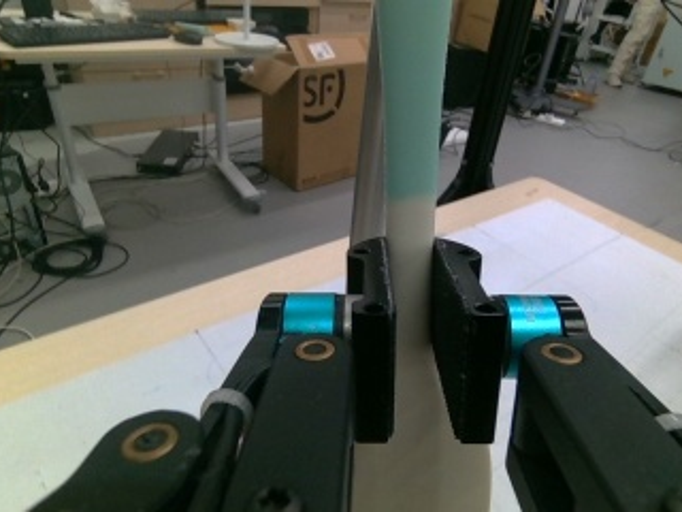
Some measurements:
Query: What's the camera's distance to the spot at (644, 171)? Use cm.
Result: 268.2 cm
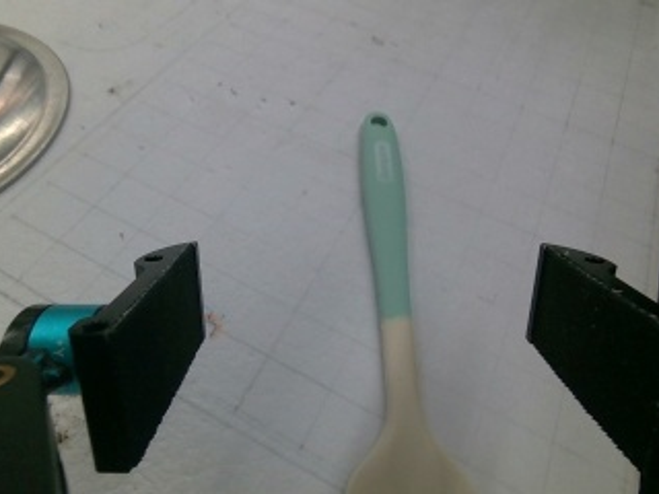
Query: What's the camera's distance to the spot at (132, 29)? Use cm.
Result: 24.5 cm
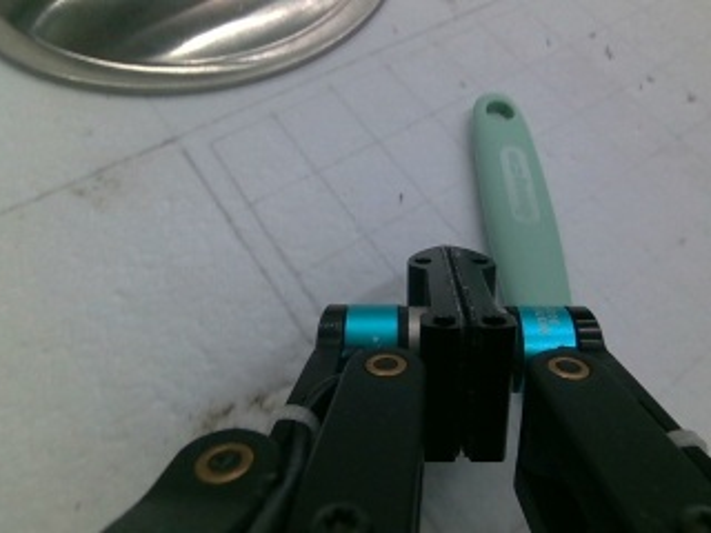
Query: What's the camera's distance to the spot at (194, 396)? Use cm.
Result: 10.2 cm
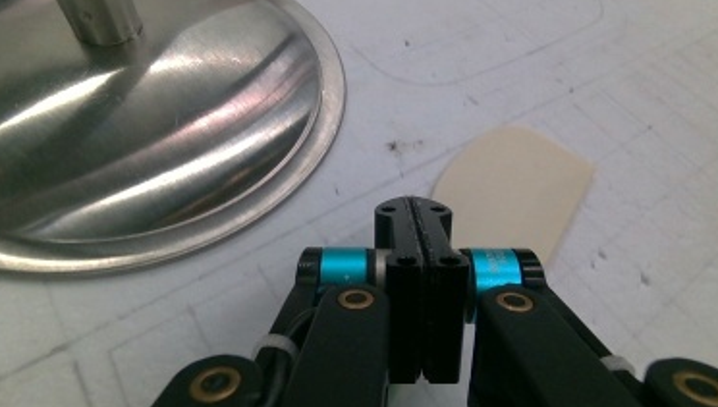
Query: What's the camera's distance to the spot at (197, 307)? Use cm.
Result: 10.4 cm
